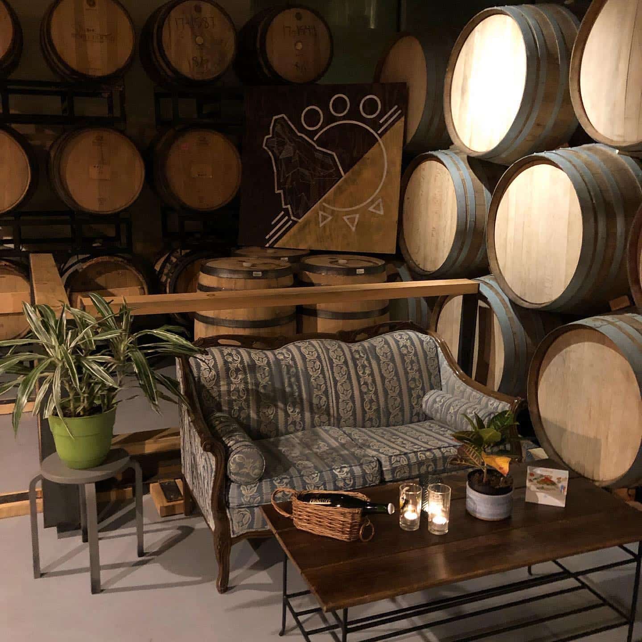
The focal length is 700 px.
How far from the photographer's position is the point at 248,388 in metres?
2.93

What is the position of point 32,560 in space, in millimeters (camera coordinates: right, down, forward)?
(-1080, 896, 2639)

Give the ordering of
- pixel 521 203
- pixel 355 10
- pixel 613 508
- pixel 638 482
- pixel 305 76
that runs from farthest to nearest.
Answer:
1. pixel 355 10
2. pixel 305 76
3. pixel 521 203
4. pixel 638 482
5. pixel 613 508

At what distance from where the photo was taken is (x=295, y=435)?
2.96 meters

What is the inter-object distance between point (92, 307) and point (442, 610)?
1.76 metres

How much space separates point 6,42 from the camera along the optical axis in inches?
171

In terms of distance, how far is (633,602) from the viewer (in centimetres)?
224

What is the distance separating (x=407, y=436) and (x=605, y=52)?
1715mm

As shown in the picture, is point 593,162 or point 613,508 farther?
point 593,162

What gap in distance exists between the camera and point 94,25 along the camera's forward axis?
4.48m

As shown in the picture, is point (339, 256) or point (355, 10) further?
point (355, 10)

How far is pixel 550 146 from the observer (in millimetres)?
3369

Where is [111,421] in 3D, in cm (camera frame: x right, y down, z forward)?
(-74, 35, 249)

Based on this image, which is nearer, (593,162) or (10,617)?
(10,617)

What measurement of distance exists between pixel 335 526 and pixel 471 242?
2166mm

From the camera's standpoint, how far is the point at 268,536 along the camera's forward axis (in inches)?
98.3

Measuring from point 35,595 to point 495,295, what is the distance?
7.84 ft

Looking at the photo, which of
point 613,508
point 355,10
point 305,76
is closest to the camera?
point 613,508

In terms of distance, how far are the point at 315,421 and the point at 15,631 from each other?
1362 mm

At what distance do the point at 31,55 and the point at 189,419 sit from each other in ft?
12.1

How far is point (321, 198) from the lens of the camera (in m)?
4.62

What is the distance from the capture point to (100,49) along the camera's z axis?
178 inches

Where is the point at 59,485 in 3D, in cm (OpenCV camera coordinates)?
(-106, 67, 286)
